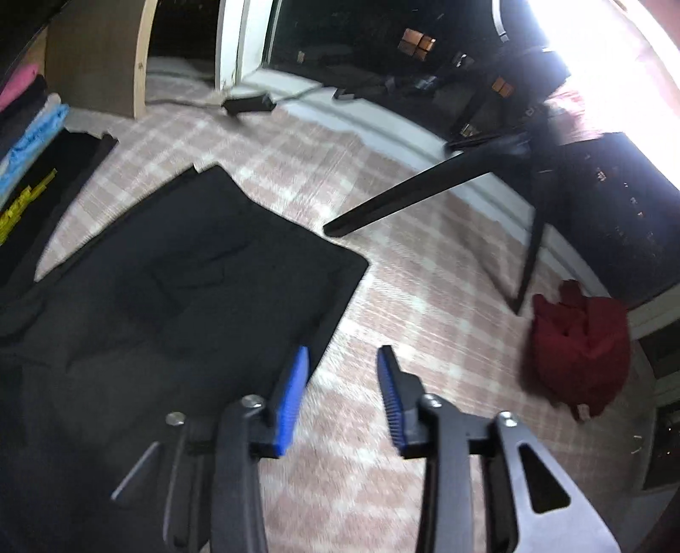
Distance of the black garment at (179, 289) from the lens? Round it. Don't use digits. Answer: fourteen centimetres
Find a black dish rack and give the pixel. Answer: can't see any black dish rack
